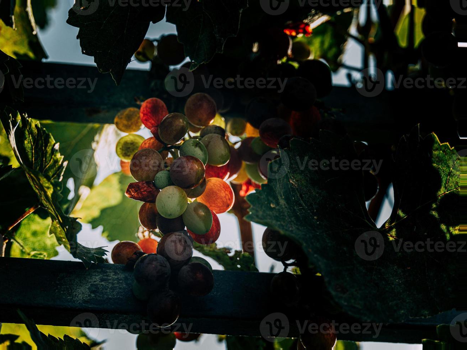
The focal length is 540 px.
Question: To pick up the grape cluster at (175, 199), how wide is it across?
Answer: 5 centimeters

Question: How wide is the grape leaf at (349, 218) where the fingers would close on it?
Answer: 9 centimeters

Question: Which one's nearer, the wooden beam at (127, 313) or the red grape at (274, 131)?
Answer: the wooden beam

